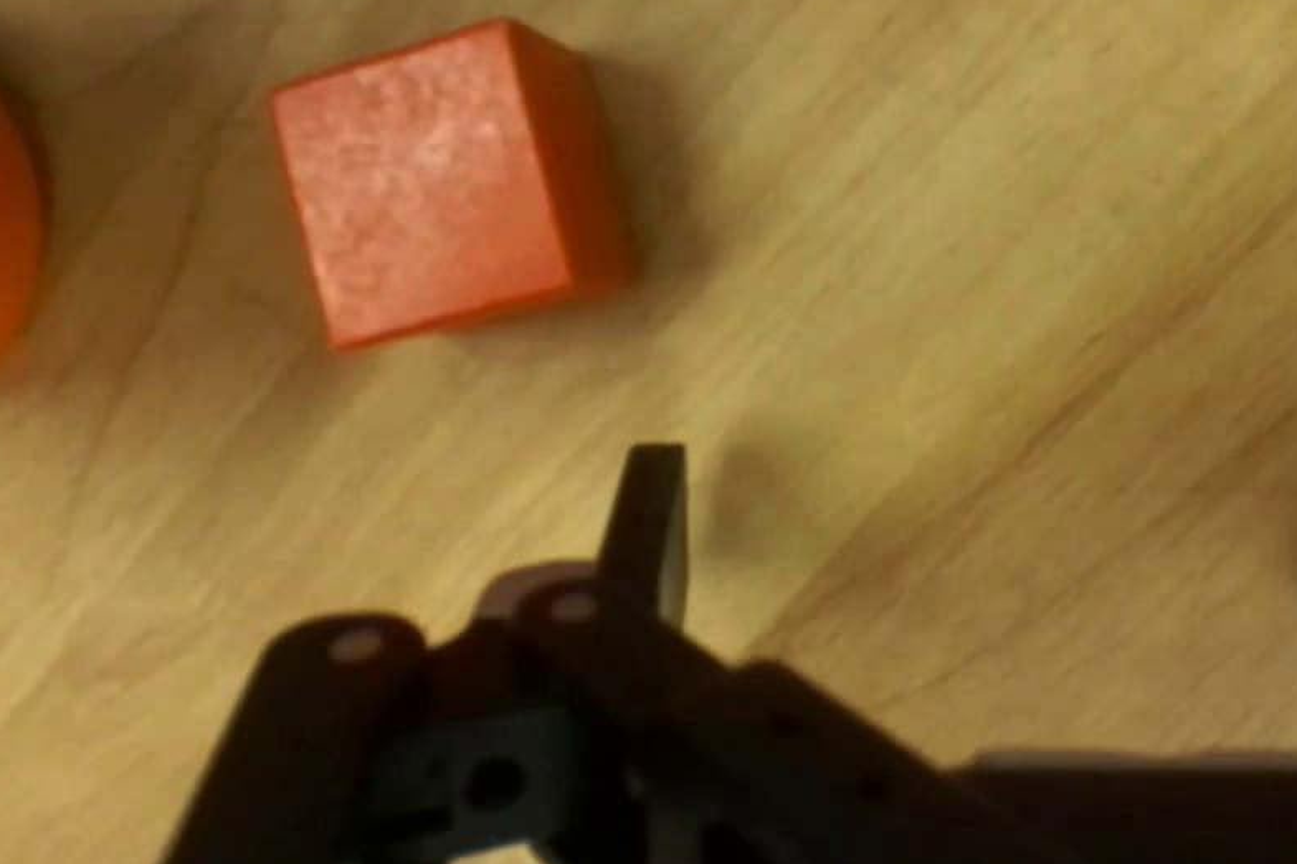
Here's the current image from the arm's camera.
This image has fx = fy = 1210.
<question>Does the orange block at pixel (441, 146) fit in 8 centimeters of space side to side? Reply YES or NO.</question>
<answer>YES</answer>
